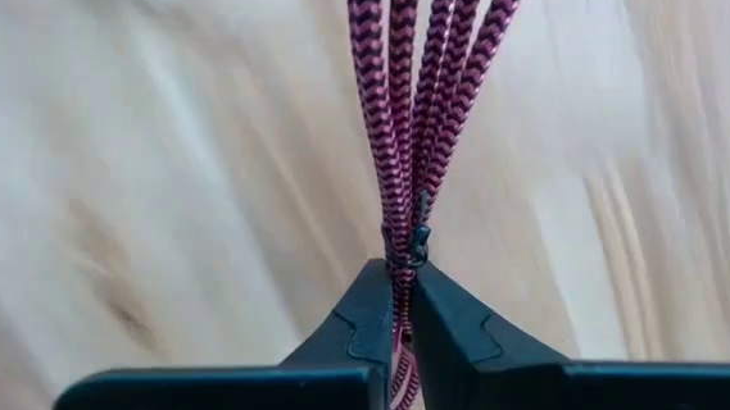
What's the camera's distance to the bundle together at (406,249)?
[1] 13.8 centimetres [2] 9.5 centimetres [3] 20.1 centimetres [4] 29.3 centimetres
2
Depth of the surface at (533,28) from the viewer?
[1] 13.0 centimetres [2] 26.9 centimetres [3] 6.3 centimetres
1
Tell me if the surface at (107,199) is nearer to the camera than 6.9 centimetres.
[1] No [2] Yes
1
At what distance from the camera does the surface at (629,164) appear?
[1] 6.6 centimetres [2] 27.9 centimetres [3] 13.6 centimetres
3
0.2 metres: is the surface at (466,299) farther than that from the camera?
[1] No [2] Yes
1
